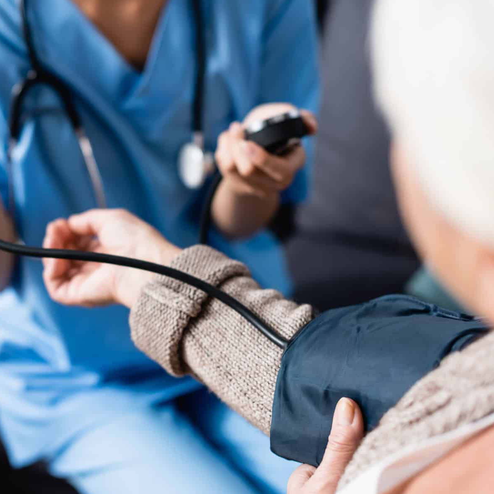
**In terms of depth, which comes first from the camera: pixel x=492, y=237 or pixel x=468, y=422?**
pixel x=492, y=237

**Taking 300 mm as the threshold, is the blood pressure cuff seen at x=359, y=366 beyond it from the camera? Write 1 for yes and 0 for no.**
1

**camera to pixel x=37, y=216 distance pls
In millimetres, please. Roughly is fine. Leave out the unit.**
991

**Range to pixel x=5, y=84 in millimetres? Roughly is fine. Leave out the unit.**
957

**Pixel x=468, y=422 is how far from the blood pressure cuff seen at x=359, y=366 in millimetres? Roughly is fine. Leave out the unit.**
85

